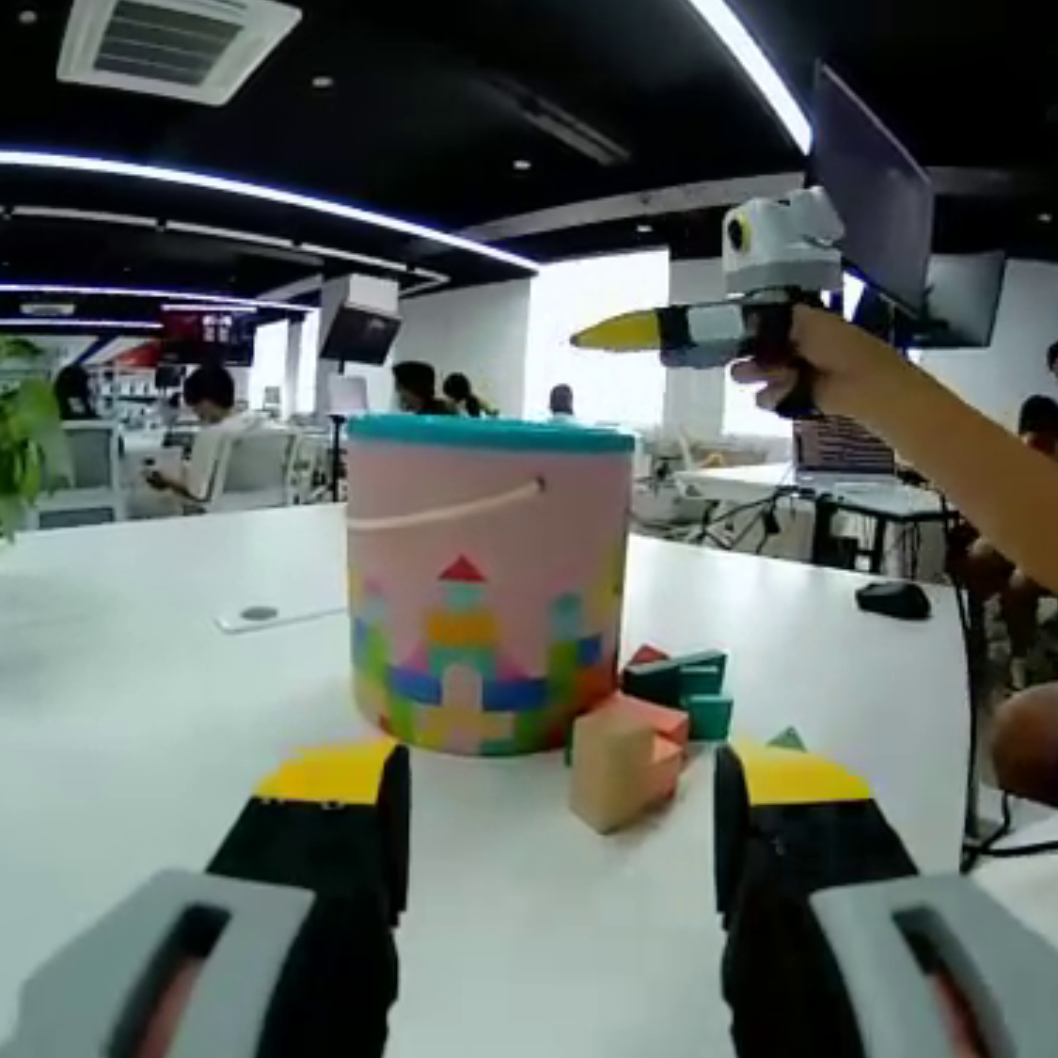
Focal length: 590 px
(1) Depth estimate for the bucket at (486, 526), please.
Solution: 32cm.
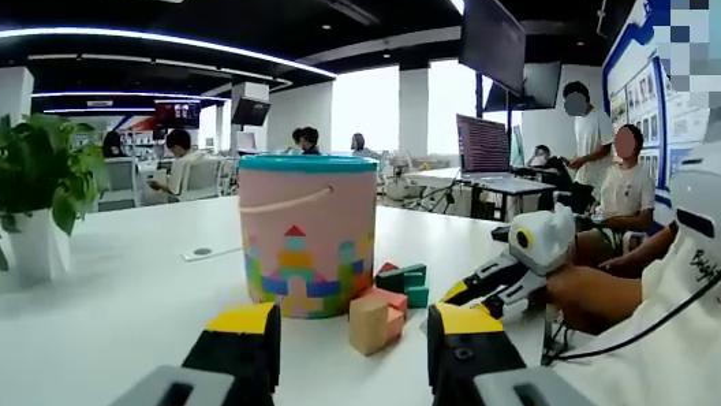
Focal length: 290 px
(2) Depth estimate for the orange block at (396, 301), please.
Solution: 34cm.
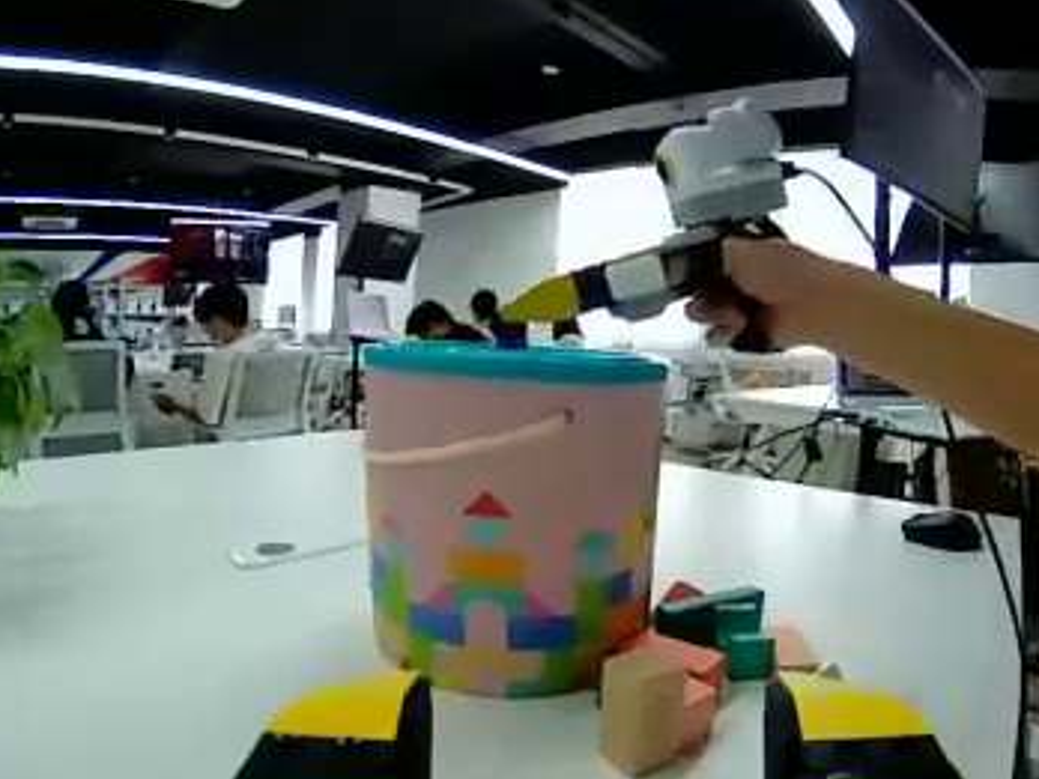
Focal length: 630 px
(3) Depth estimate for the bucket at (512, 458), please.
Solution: 33cm.
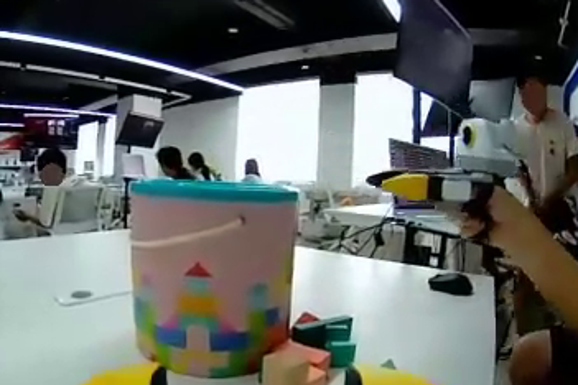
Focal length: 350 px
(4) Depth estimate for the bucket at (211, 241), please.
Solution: 32cm.
